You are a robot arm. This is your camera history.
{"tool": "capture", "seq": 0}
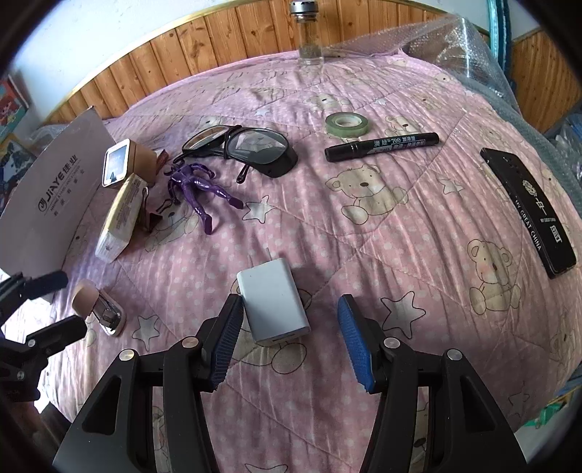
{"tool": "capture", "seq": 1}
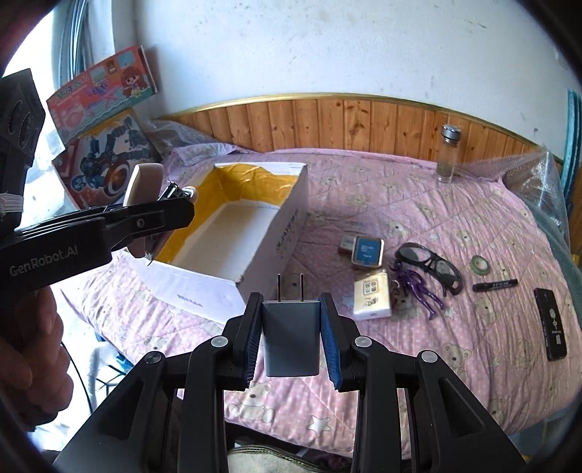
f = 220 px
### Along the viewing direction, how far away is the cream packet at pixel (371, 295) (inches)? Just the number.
11.6

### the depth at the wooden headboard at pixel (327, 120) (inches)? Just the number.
27.4

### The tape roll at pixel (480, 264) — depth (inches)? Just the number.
12.9

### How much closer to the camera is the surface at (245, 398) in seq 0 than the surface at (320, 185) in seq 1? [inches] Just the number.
19.8

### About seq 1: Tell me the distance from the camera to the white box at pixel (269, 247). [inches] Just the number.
11.5

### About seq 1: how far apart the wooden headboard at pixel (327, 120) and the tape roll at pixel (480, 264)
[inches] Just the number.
25.5

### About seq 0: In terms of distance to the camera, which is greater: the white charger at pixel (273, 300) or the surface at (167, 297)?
surface at (167, 297)

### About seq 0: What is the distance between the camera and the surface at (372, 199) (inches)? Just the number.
6.4

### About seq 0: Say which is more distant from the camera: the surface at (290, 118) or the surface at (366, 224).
surface at (290, 118)

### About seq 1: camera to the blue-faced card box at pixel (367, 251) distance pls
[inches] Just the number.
13.1

